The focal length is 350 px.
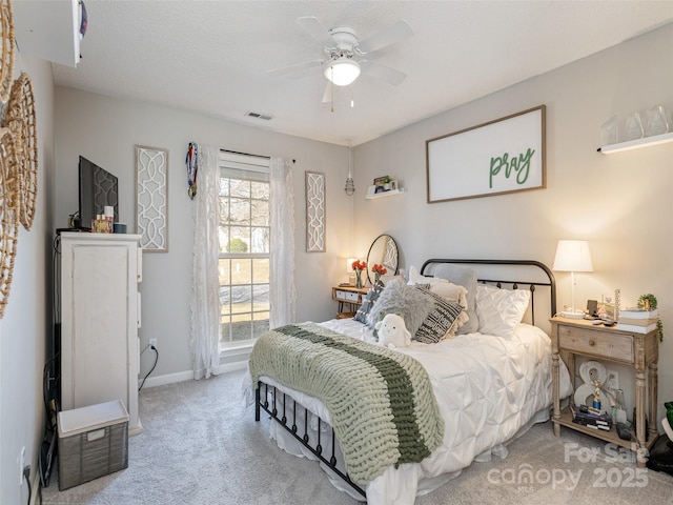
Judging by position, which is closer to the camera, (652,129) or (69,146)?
(652,129)

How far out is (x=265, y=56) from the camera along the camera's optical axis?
256 centimetres

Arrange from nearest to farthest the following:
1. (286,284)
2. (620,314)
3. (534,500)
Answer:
1. (534,500)
2. (620,314)
3. (286,284)

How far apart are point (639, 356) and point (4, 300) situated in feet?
9.84

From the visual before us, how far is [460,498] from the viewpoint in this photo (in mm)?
1837

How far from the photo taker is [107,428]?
81.8 inches

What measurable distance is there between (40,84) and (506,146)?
3448 mm

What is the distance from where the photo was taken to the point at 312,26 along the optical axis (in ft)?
6.10

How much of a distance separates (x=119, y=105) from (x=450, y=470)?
391 cm

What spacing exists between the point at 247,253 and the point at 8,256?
287cm

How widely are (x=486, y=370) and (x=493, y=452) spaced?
0.54 meters

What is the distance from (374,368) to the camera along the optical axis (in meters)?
1.84

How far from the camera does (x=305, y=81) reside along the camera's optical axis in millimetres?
2955

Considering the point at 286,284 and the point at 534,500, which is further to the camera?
the point at 286,284

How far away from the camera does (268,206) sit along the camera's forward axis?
13.7ft

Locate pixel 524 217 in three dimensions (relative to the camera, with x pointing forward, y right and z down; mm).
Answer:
(3008, 1594, -299)

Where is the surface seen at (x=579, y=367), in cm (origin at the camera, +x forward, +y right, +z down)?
(265, 182, 86)

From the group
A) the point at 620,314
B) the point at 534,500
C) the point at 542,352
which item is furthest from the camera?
the point at 542,352

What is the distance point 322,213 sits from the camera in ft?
15.1

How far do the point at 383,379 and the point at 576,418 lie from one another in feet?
5.35

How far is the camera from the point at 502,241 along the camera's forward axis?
10.4 ft

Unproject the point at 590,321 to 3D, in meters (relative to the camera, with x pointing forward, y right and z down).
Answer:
(2.34, 1.68, 0.46)

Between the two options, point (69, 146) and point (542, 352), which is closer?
point (542, 352)
